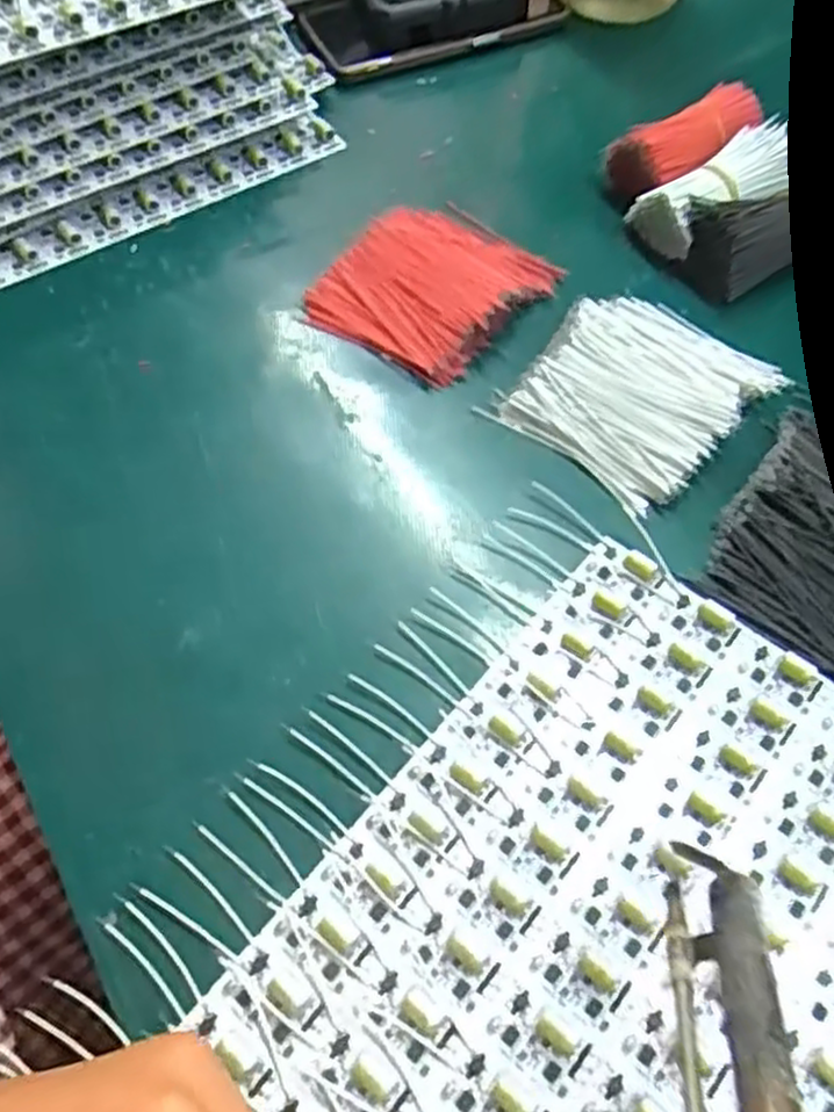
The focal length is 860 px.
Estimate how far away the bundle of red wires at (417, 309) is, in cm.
43.0
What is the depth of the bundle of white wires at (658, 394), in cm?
39.6
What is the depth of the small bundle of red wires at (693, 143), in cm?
47.5
